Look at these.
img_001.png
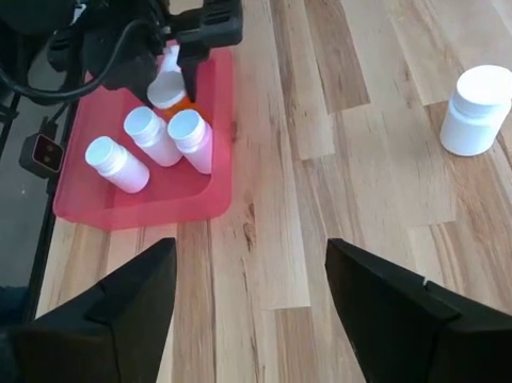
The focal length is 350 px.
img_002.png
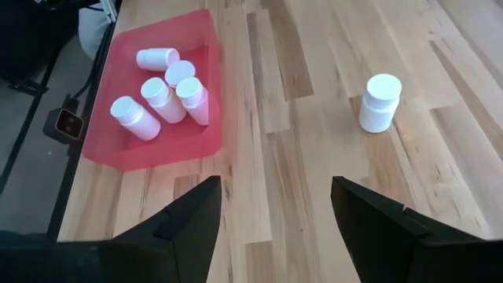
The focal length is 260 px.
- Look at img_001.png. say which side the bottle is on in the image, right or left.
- right
